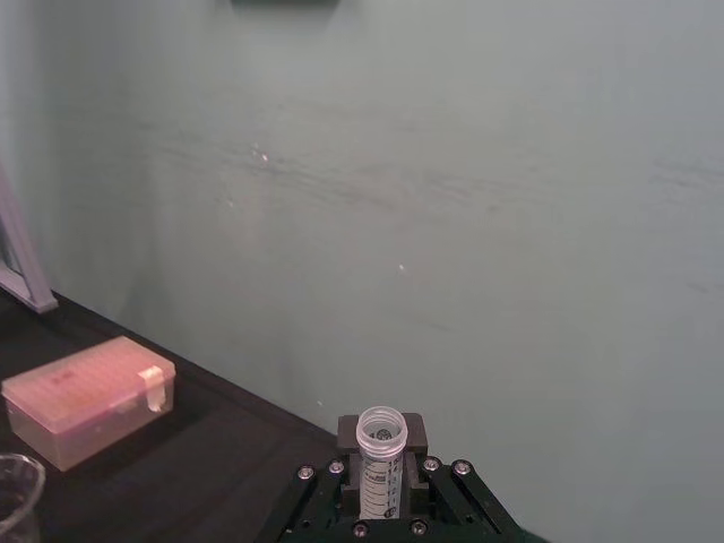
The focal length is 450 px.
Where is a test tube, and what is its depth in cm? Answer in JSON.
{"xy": [380, 427], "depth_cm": 14.9}
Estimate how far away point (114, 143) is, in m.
0.99
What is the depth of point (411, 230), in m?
0.72
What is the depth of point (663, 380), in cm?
60.3
